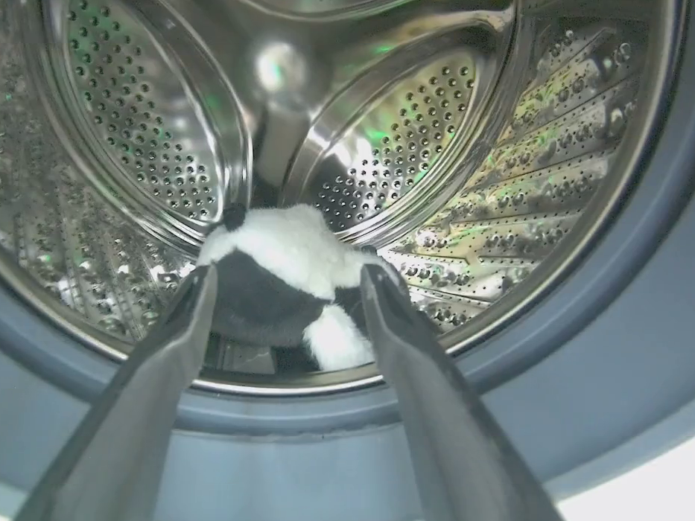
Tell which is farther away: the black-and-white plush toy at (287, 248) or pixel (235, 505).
The black-and-white plush toy at (287, 248).
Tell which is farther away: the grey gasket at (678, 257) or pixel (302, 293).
Pixel (302, 293).
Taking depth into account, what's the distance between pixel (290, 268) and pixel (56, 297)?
Around 17.7 centimetres.
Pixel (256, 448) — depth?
Around 20.6 centimetres.
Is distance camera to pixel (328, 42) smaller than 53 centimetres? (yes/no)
Yes.
